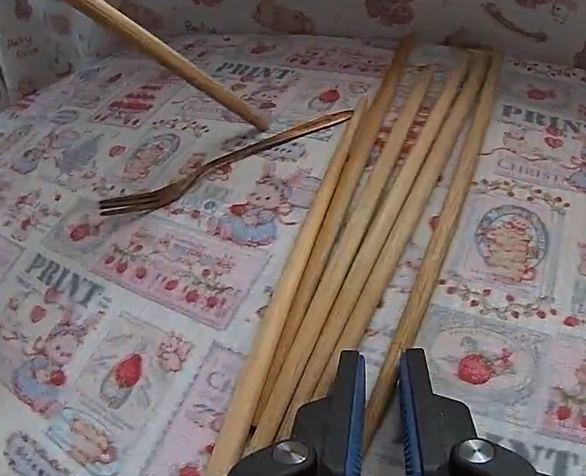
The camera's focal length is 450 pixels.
The camera's distance to the loose chopsticks near 380,209 comes out to 17.2 cm.
Straight-line distance, the fork near 191,179 to the spot at 89,66: 23.9 cm.
The distance from the loose chopsticks near 380,209 to the spot at 400,148 is 3.8 cm.
